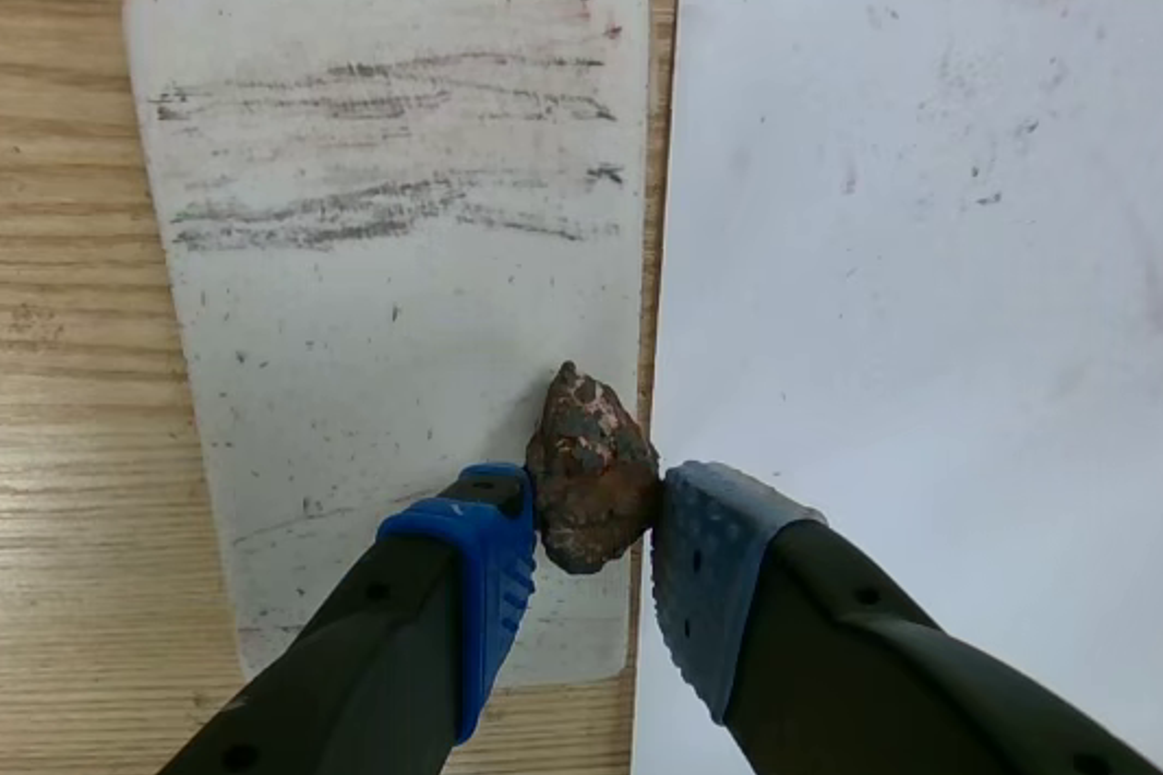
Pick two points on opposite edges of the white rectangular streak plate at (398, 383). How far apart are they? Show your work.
Real size: about 5.9 cm
Edge pixels: (182, 330), (640, 313)
Size in pixels = sqrt((640 - 182)^2 + (330 - 313)^2) = 458 px
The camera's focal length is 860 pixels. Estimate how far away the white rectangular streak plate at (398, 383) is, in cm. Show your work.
Distance = focal length * real size / size in pixels = 860 * 5.9 / 458 = 11.1 cm
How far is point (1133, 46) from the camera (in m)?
0.111
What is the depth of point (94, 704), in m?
0.148
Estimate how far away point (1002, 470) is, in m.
0.139
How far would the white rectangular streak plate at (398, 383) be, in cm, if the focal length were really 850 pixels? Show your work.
Distance = focal length * real size / size in pixels = 850 * 5.9 / 458 = 10.9 cm
